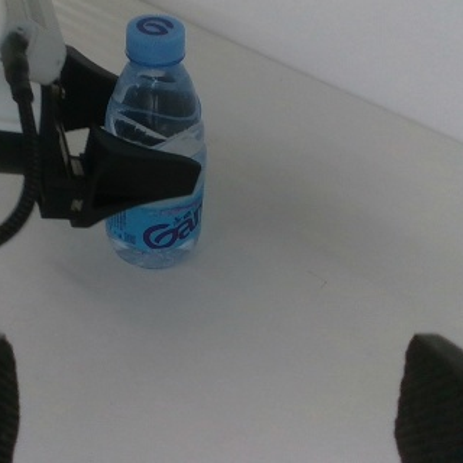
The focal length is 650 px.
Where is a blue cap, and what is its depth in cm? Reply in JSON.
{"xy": [154, 29], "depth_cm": 34.1}
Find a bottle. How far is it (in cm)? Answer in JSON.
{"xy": [154, 107], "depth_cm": 35.6}
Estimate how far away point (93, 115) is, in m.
0.414
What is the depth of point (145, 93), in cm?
35.4
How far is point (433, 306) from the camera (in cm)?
43.2
